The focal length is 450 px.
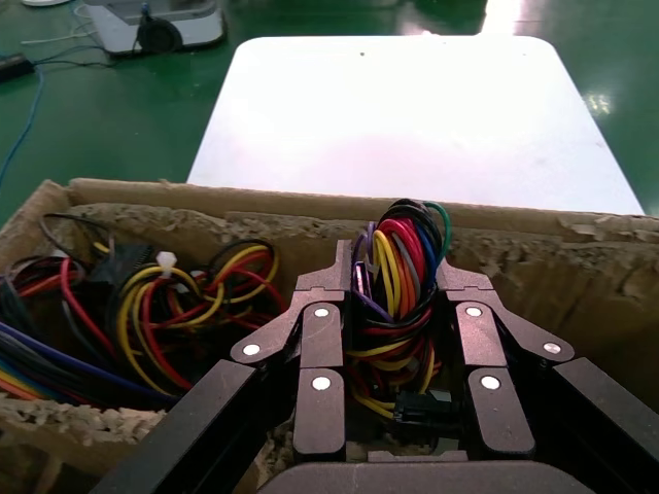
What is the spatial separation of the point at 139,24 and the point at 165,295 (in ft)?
7.951

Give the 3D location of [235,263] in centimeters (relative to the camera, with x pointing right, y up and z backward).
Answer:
(-3.9, -0.7, -18.9)

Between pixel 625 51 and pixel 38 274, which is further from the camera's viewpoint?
pixel 625 51

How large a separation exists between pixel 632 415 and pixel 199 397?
0.265ft

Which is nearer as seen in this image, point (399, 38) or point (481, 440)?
point (481, 440)

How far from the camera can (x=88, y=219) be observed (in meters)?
0.192

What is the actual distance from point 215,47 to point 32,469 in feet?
8.000

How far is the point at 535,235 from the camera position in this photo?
167mm

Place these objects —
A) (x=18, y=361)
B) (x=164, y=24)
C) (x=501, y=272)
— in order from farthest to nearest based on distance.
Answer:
(x=164, y=24) → (x=501, y=272) → (x=18, y=361)

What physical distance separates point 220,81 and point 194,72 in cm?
17.8

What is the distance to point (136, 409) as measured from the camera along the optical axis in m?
0.155

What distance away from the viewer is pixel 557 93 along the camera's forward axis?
2.184ft

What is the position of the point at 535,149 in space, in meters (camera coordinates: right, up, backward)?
(0.277, 0.130, -0.584)

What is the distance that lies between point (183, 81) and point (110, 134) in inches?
17.18

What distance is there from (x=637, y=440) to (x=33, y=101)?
2.578 meters

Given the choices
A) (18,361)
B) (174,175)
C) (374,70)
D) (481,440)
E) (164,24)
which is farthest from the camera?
(164,24)

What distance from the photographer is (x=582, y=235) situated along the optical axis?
0.541 ft

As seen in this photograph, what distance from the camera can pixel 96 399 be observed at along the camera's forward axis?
14.9 cm

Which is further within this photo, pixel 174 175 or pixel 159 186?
pixel 174 175

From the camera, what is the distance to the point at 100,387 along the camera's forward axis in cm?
15.0

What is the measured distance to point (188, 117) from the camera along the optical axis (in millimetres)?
1943

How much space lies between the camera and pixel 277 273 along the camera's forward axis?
0.193 meters

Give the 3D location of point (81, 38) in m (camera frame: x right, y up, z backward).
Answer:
(-1.322, 1.117, -2.485)
